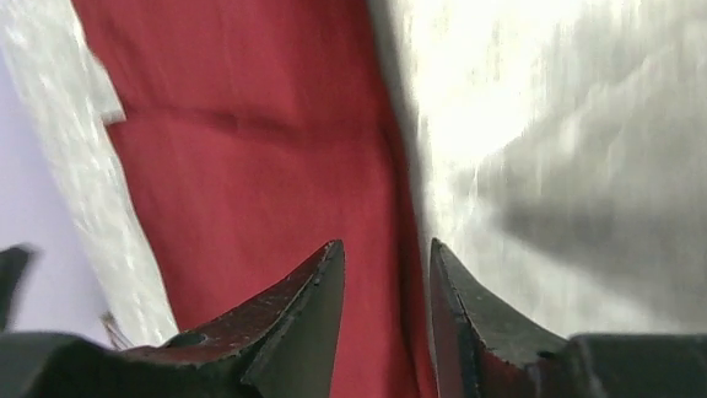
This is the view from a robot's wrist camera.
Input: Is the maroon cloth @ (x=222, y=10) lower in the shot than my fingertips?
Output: No.
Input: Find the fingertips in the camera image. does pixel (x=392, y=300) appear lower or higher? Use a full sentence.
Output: In the camera image, pixel (x=392, y=300) appears lower than the fingertips.
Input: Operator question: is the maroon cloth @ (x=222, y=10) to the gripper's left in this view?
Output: Yes
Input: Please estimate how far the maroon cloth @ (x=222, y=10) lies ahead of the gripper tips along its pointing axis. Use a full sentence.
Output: Depth-wise, along the approach, the maroon cloth @ (x=222, y=10) lies in front of the fingers by 9.7 cm.
